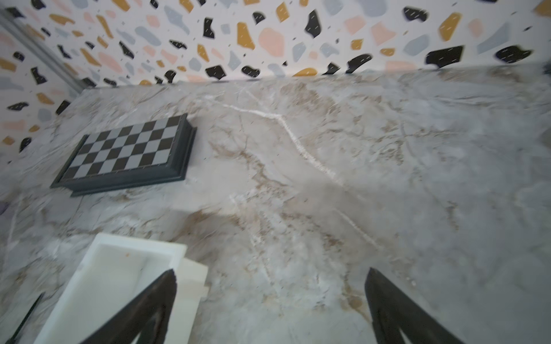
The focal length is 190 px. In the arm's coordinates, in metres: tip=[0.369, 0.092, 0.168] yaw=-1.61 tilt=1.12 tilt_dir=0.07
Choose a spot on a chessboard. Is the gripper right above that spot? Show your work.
Chessboard: pixel (135, 155)
Going straight down, the gripper lands at: (298, 304)
Offset right in the image ~ -0.269 m
Offset up in the image ~ 0.213 m
Image right, in the arm's axes = (cos(yaw), sin(yaw)) = (cos(-1.61), sin(-1.61)) = (-0.039, -0.999)
Image up, in the arm's axes = (-sin(yaw), cos(yaw)) = (0.999, -0.039)
Move = offset right * image right + offset up * image up = -0.269 * (-0.039, -0.999) + 0.213 * (0.999, -0.039) = (0.223, 0.260) m
New position = tip + move = (0.369, 0.092) + (0.223, 0.260) = (0.592, 0.352) m
Length of the move = sqrt(0.223**2 + 0.260**2) = 0.343 m
Lined up (within 0.02 m)? 0.343 >= 0.02, so no
